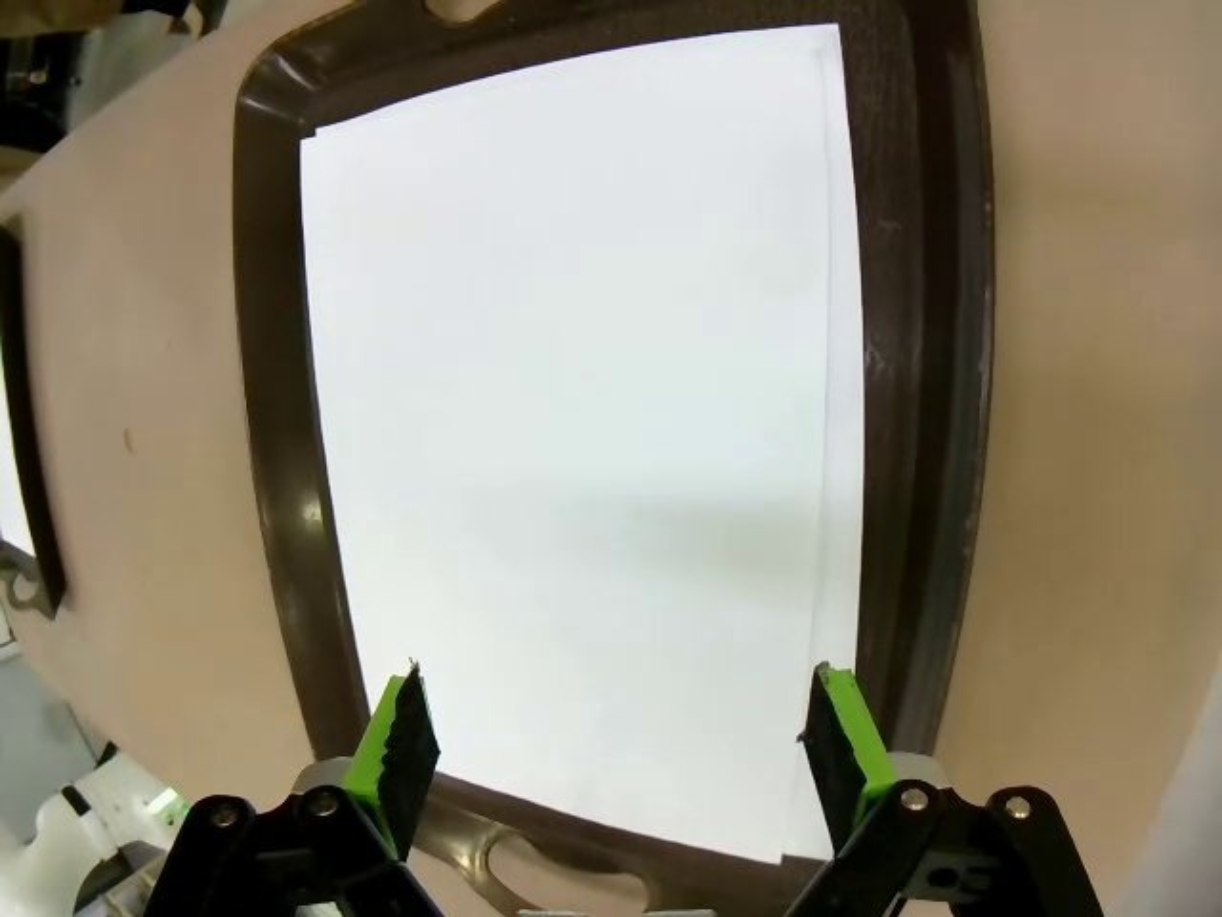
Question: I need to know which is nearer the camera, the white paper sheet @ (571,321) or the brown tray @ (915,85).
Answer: the brown tray

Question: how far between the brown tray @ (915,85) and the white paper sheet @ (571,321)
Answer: 134 mm

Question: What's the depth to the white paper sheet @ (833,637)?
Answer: 216 mm

